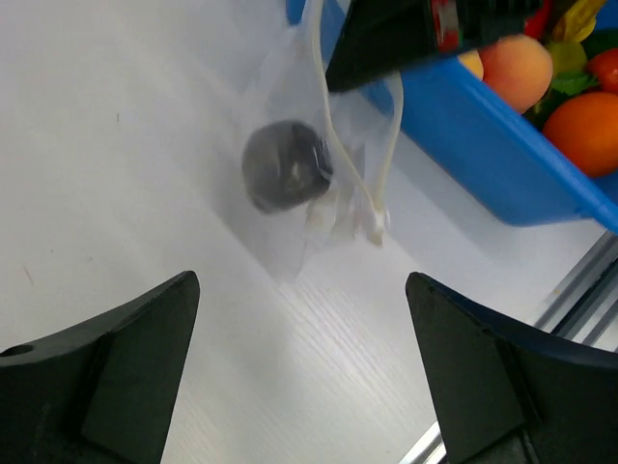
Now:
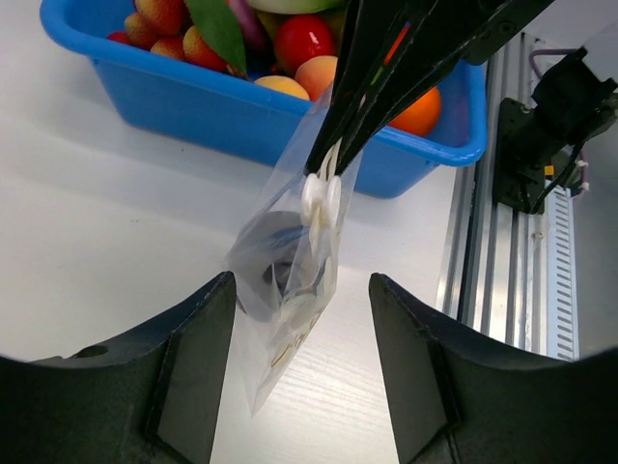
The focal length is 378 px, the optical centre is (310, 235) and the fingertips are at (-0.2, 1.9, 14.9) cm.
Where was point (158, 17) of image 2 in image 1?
out of view
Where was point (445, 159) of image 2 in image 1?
[602, 217]
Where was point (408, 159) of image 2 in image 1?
[556, 193]
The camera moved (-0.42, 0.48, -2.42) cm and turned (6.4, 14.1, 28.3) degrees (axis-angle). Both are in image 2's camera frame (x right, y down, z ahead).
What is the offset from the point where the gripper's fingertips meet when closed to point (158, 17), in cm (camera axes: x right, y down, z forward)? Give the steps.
In image 1: out of view, so can't triangulate
Depth ≈ 29.6 cm
Right of the camera ≈ -12.1 cm
Down from the camera ≈ -17.3 cm
From the fingertips = (right, down, depth) - fingertips = (-12.1, -17.3, 29.6) - (-0.2, 1.9, 14.9) = (-11.9, -19.2, 14.7) cm
Is that point where the fingertips would close? no
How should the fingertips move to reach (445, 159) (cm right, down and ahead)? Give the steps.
In image 1: (602, 217)
Lens distortion: small
Corrected for the turn = (602, 217) rotated by (-6.4, -14.1, -28.3) degrees = (449, 161)
Shift in x = 449 - 445 = 4 px, too small to triangulate
Depth ≈ 32.7 cm
Right of the camera = (x - centre x) · depth / focal length = (445 - 310) · 32.7 / 378 = 11.7 cm
Down from the camera = (y - centre y) · depth / focal length = (159 - 235) · 32.7 / 378 = -6.6 cm
From the fingertips = (right, down, depth) - fingertips = (11.7, -6.6, 32.7) - (-0.2, 1.9, 14.9) = (11.9, -8.5, 17.8) cm
Is that point where the fingertips would close? no
